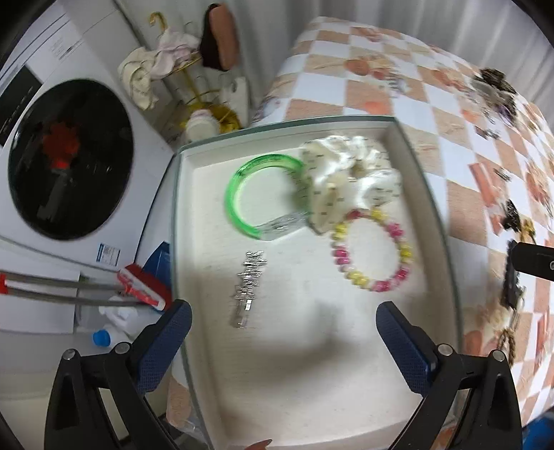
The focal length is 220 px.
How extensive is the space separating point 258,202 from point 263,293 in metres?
0.077

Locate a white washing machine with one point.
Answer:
(69, 159)

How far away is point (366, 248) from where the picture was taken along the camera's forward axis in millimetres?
168

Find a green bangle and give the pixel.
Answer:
[244, 194]

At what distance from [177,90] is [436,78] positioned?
1179 mm

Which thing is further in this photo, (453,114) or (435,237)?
(453,114)

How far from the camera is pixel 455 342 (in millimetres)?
110

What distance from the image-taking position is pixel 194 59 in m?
0.516

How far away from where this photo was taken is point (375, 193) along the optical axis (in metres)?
0.138

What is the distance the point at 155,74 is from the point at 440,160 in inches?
27.35

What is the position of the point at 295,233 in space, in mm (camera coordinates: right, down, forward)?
(15, 7, 179)

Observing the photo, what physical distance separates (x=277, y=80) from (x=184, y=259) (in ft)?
0.866

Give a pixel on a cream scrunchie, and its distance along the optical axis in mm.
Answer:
(346, 176), 141 mm

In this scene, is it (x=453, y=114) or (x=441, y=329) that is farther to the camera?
(x=453, y=114)

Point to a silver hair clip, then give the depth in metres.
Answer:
(246,288), 0.170 metres

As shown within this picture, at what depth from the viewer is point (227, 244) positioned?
0.184 meters

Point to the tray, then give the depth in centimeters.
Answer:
(428, 208), 15.0 centimeters

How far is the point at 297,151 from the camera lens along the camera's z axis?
0.679ft

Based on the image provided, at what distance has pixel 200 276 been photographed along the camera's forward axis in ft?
0.586

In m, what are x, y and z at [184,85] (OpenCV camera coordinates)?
(-0.465, -0.707, 0.875)

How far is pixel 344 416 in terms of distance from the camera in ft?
0.413

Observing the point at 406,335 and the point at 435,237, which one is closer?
the point at 406,335
